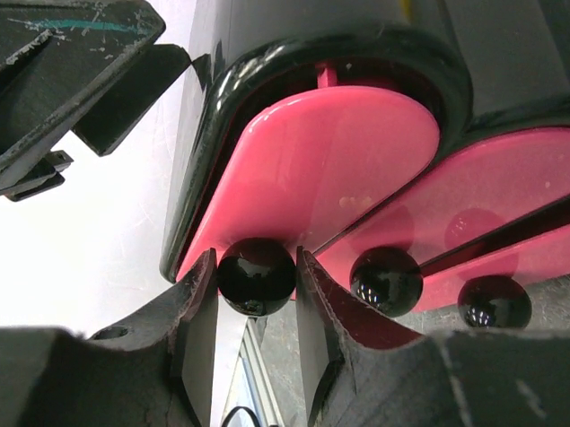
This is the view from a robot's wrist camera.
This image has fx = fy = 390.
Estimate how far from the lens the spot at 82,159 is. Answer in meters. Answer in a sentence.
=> From the viewpoint of this photo, the spot at 82,159 is 0.518 meters away.
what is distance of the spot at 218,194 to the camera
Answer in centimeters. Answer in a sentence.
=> Relative to the camera, the spot at 218,194 sits at a depth of 12.4 centimeters.
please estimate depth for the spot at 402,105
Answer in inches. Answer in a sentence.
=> The distance between the lens and the spot at 402,105 is 3.4 inches.
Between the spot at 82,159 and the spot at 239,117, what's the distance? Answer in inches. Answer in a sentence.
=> A straight line from the spot at 82,159 to the spot at 239,117 would be 19.8 inches long.
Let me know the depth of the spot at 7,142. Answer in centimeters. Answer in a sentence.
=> The spot at 7,142 lies at roughly 12.5 centimeters from the camera.
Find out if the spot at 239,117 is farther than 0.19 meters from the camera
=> Nope
